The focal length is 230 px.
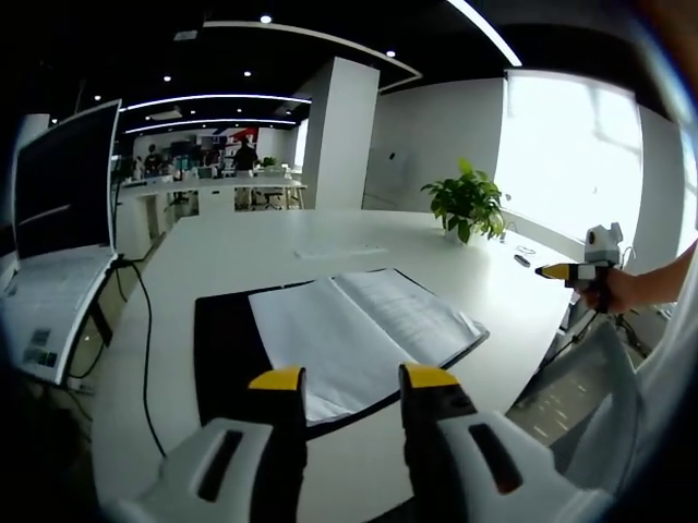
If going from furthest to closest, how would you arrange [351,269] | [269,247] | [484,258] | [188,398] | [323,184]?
1. [323,184]
2. [484,258]
3. [269,247]
4. [351,269]
5. [188,398]

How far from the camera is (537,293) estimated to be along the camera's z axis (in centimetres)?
57.9

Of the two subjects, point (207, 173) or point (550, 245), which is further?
point (207, 173)

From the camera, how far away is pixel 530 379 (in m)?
0.27

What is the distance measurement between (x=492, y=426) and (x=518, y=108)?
3044 millimetres

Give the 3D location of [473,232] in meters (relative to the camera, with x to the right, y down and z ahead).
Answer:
(0.554, -0.131, 0.945)

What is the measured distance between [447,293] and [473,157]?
8.438 ft

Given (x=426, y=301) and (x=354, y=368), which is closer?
(x=354, y=368)

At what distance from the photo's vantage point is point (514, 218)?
2.00 meters

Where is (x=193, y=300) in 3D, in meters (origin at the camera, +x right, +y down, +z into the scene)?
(-0.314, 0.077, 0.369)

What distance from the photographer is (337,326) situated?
1.201 ft

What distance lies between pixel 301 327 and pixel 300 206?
3217 mm

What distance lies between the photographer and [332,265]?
1.949ft

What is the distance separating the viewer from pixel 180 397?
187 millimetres

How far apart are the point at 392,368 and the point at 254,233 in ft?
2.17

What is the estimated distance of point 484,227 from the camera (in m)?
0.93

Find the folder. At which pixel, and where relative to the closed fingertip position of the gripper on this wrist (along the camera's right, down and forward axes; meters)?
(223, 337), offset (-0.207, 0.061, 0.189)

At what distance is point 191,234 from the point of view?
68.2cm
